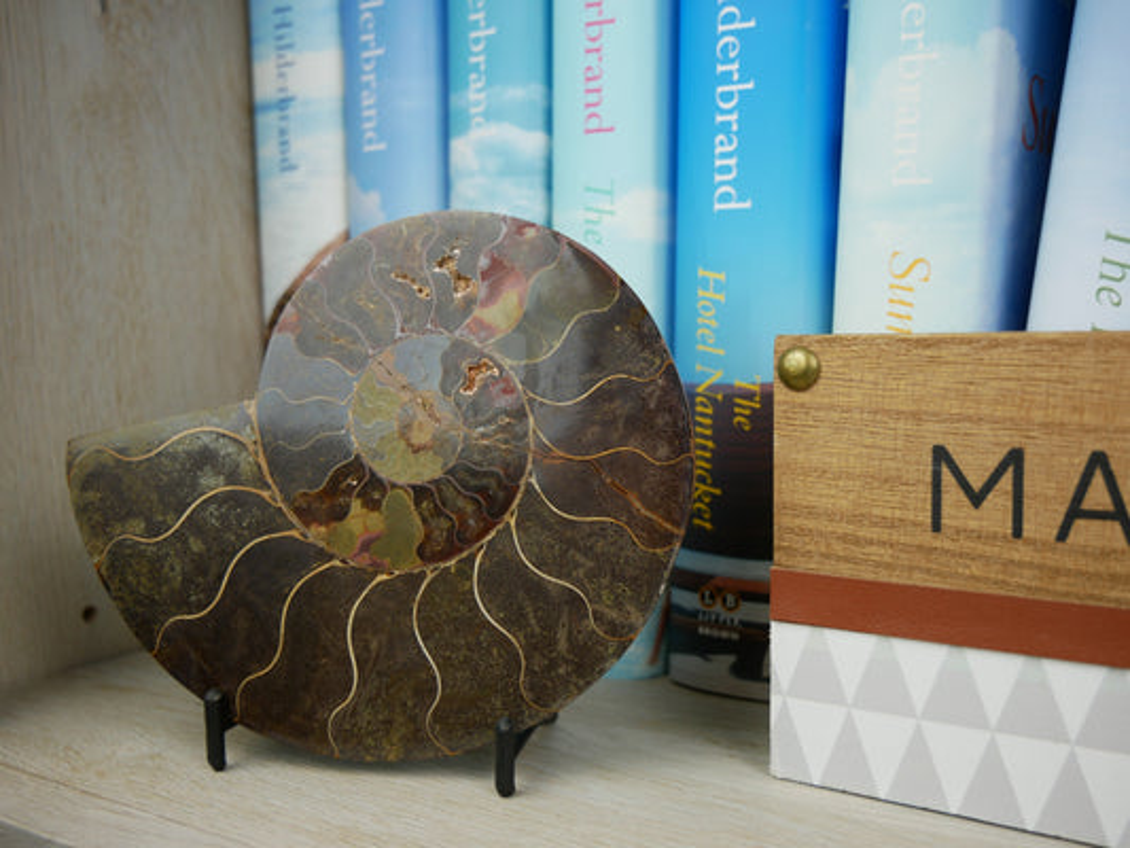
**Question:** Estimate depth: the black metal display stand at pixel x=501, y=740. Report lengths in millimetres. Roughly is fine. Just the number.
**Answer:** 186

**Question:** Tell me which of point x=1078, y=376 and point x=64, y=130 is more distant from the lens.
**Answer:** point x=64, y=130

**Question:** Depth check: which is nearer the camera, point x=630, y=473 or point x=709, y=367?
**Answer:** point x=630, y=473

